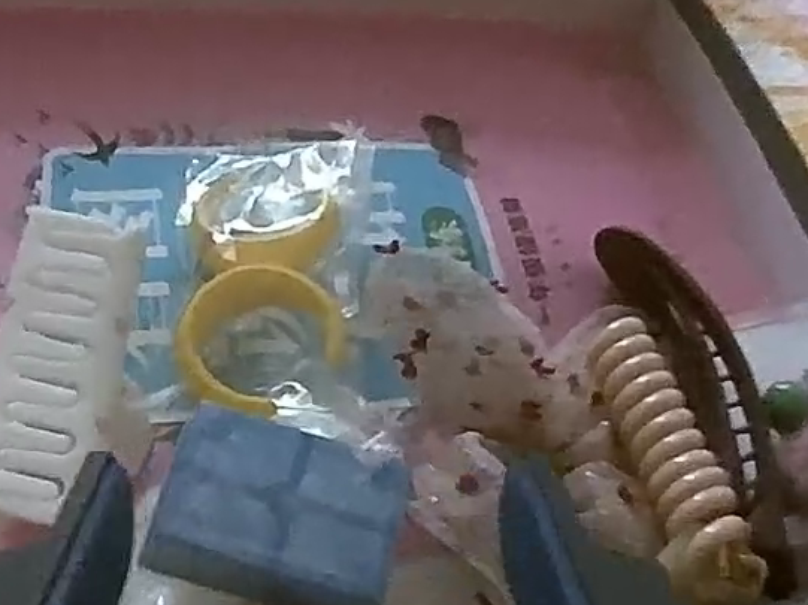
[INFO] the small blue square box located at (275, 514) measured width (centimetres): 4.1
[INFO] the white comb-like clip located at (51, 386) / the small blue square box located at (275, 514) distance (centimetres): 5.1
